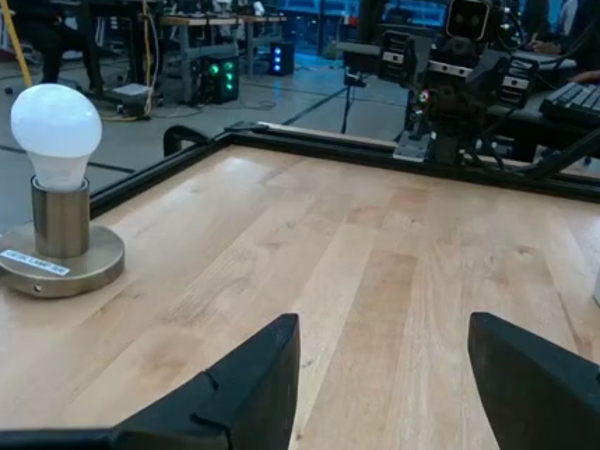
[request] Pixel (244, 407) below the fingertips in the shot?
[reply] yes
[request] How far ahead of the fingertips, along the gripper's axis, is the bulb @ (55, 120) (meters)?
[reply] 0.236 m
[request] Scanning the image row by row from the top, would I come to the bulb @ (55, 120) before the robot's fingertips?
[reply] yes
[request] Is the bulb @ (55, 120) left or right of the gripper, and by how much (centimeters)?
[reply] 21.5 cm to the left
